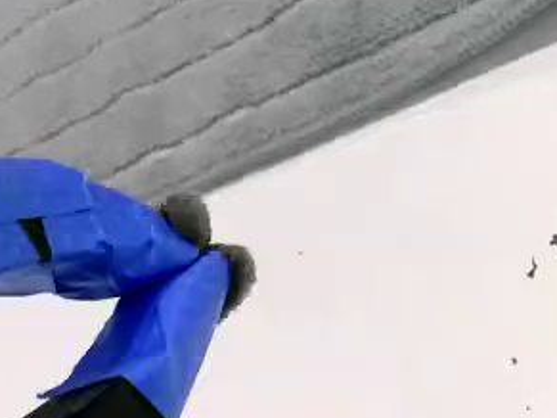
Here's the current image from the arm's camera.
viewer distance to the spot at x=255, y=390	0.213 m
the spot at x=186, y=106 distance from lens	0.248 m
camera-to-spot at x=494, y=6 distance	0.206 m
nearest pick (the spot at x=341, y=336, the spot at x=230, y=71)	The spot at x=341, y=336
